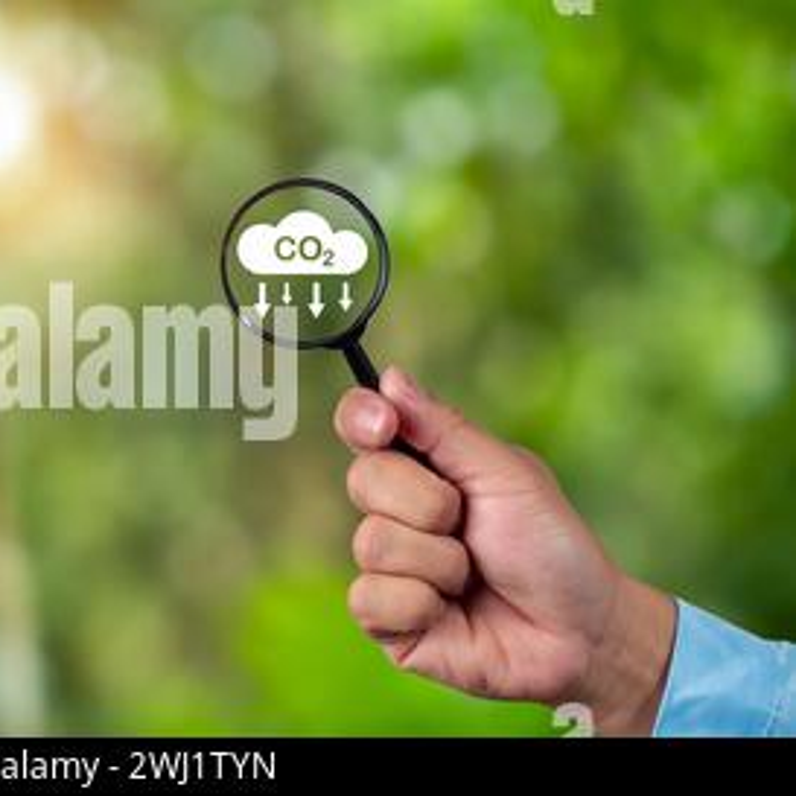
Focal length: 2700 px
The scene depth at the magnifying glass is 85.3 centimetres.
The true width of the magnifying glass is 5.3 centimetres.
